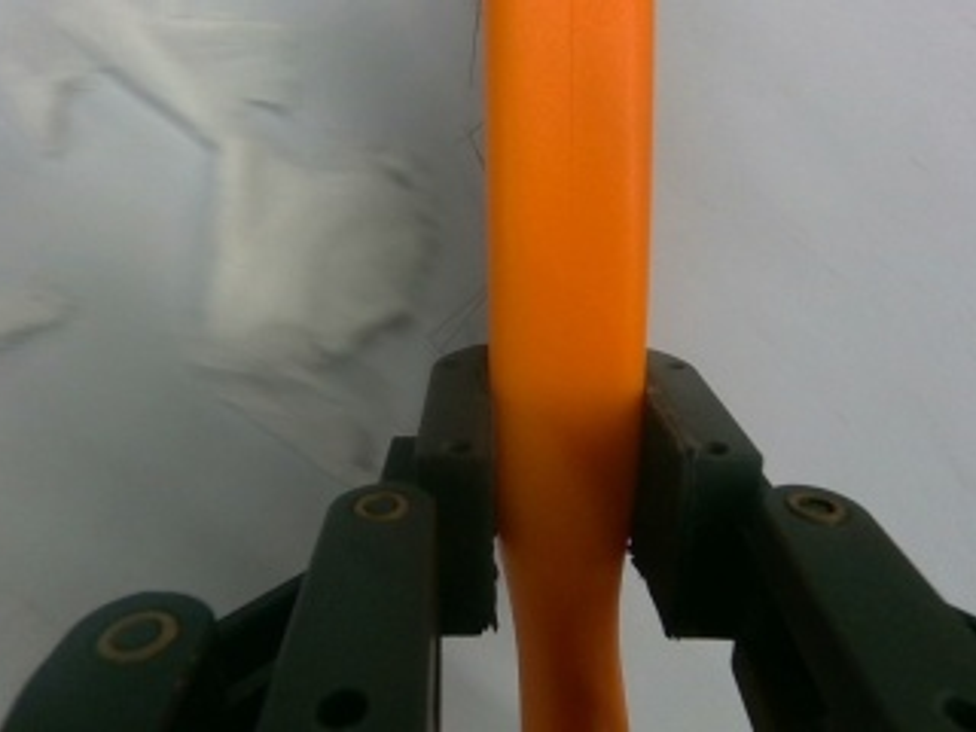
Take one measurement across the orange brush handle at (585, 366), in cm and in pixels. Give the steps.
Physical size ≈ 2.0 cm
Edges: (492, 366), (642, 366)
Size in the image = 642 − 492 = 150 px
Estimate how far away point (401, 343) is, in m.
0.152
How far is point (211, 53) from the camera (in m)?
0.139
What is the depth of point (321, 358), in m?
0.148
